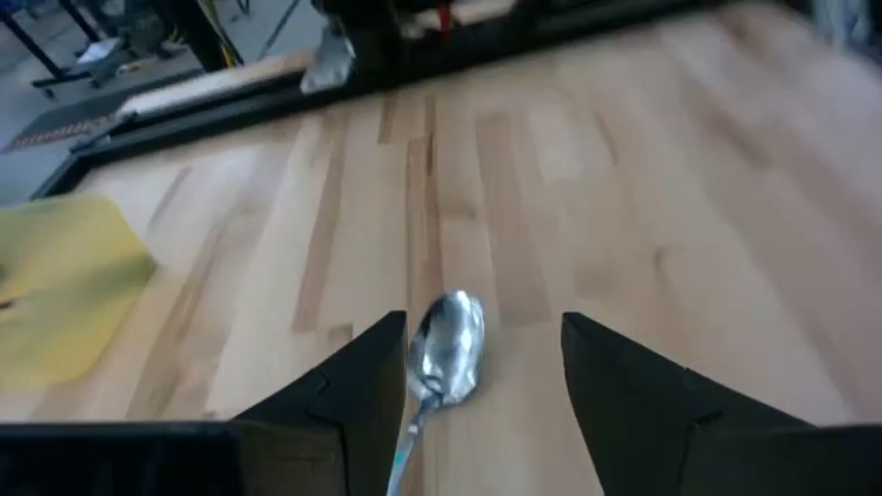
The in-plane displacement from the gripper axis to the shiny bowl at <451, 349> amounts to 0.7 cm to the left and 6.8 cm down.
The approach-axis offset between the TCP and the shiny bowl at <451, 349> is 9.9 cm.
